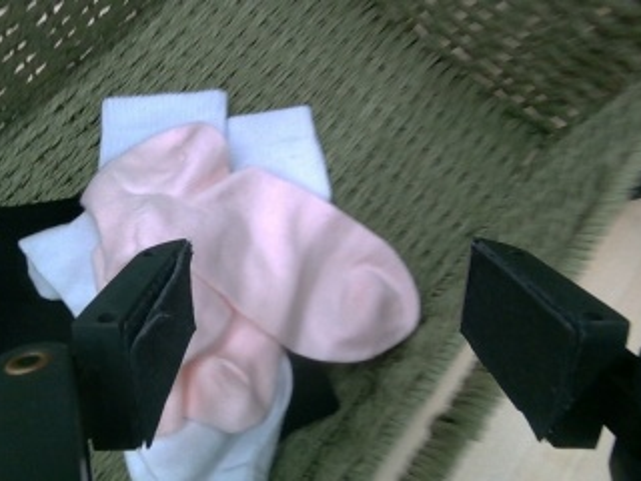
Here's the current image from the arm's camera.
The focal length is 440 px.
Operator: Depth comparison between point (431, 135) and point (559, 431): which is farther?
Robot: Point (431, 135)
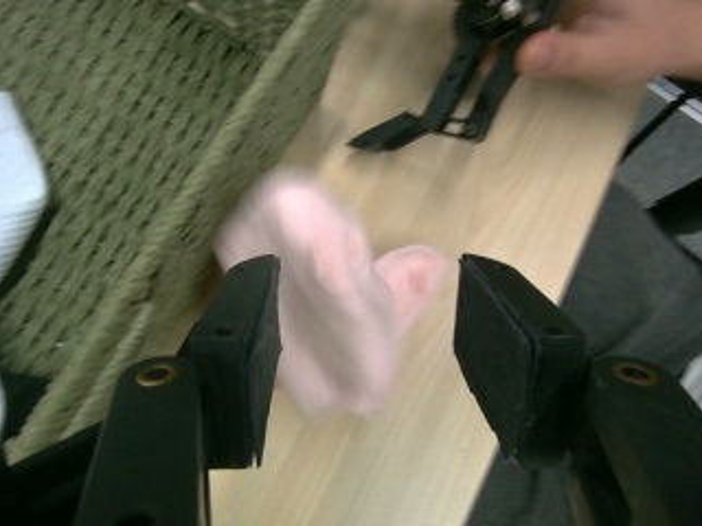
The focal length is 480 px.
Operator: Depth comparison between point (268, 106) and point (277, 448): which is farther?
Robot: Point (277, 448)
